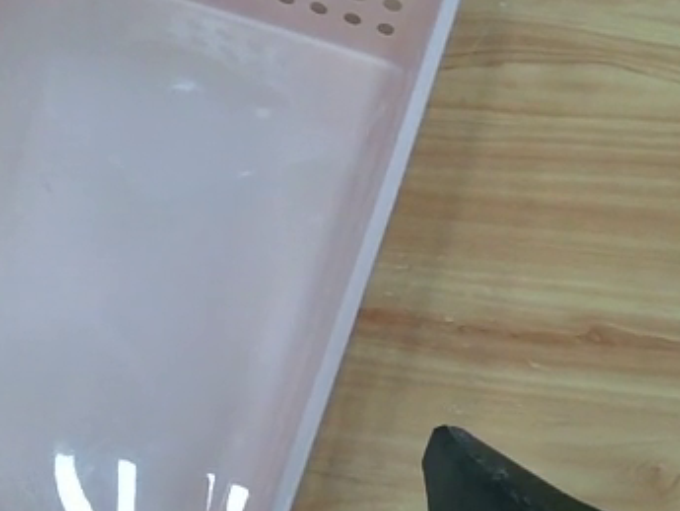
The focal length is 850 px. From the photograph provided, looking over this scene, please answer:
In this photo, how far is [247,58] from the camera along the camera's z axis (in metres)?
0.379

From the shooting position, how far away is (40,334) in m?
0.331

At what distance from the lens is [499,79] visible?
389 millimetres

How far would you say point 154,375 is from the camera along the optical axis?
1.085 feet

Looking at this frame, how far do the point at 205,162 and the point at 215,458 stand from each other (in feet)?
0.410

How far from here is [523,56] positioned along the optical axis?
1.293 feet

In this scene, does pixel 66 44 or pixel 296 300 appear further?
pixel 66 44

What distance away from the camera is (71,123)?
36.2 cm

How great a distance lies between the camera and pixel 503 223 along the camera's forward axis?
368 millimetres

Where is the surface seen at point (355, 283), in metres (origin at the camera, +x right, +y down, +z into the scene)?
(0.004, 0.009, 0.264)

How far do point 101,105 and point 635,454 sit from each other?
0.861 feet

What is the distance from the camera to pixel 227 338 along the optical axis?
1.110ft

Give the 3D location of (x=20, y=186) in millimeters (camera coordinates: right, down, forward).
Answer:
(-136, -30, 350)

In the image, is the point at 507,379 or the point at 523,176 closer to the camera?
the point at 507,379

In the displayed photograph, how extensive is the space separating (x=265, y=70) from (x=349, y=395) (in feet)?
0.482

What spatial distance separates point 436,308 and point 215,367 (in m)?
0.093

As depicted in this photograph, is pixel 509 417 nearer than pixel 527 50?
Yes

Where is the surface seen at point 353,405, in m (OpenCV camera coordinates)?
(0.005, 0.060, 0.337)

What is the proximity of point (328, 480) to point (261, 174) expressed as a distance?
0.426 ft

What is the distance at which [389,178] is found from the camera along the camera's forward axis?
0.278m

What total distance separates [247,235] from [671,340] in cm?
17.6
